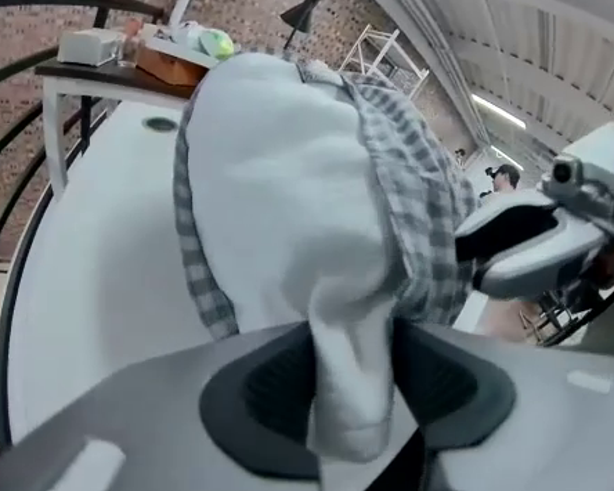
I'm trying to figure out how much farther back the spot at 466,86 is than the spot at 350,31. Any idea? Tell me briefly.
0.64 m more distance.
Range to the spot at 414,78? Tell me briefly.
2.54 m from the camera.
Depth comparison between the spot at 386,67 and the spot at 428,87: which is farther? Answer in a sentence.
The spot at 428,87 is deeper.
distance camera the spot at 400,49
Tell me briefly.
Around 1.75 m.
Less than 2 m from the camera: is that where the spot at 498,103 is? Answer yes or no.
no
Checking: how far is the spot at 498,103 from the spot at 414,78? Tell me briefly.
About 2.12 m apart.
